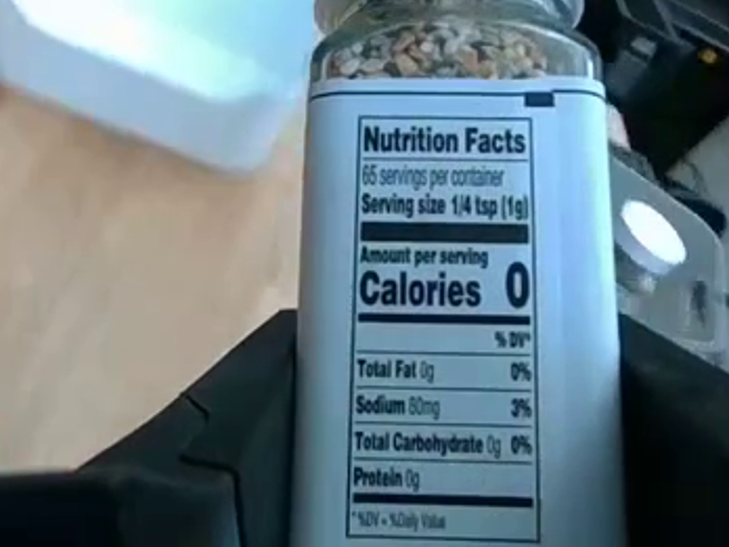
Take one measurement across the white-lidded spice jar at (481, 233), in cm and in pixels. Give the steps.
Actual size ~ 4.1 cm
Edges: (301, 236), (609, 231)
Size in the image = sqrt((609 - 301)**2 + (236 - 231)**2) = 308 px
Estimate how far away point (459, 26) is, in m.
0.094
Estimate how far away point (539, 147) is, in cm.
8.9
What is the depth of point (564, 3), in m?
0.099
